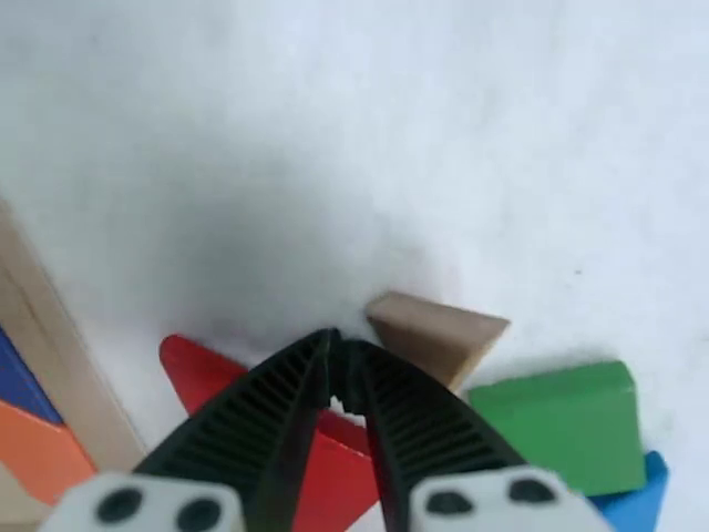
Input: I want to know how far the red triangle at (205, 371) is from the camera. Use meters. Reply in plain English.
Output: About 0.138 meters from the camera.
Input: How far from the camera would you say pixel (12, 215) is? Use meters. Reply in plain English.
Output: Estimated at 0.126 meters.
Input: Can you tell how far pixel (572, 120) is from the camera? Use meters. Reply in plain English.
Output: Looks like 0.103 meters.
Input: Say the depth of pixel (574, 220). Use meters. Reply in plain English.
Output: Roughly 0.114 meters.
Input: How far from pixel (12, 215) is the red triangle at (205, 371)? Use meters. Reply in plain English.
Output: I get 0.062 meters.
